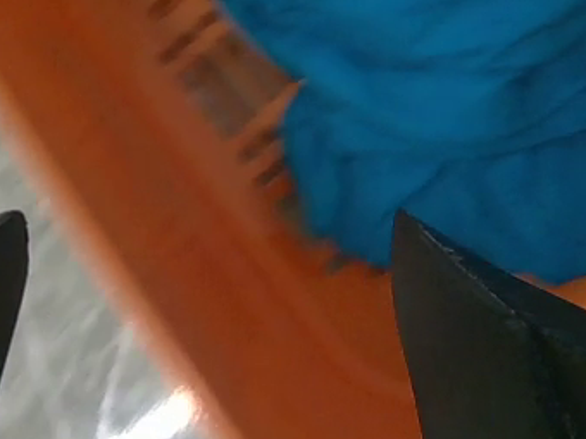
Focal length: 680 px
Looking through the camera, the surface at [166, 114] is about 37.1 cm away.
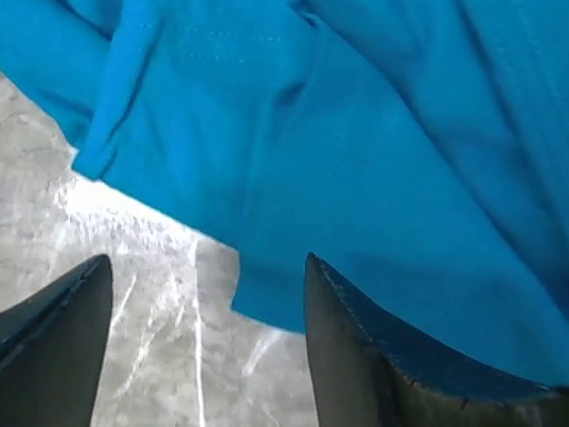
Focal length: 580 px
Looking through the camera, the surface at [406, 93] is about 15.7 cm away.
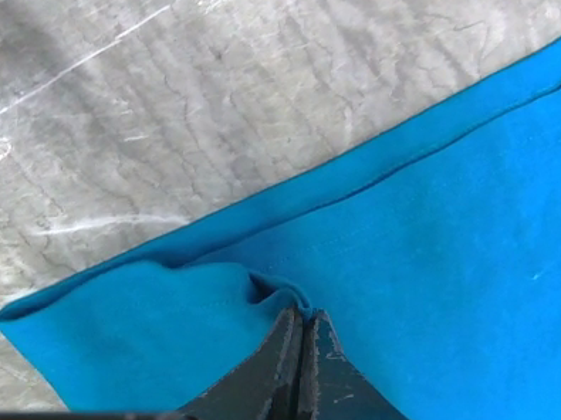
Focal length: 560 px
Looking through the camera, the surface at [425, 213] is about 20.4 cm away.
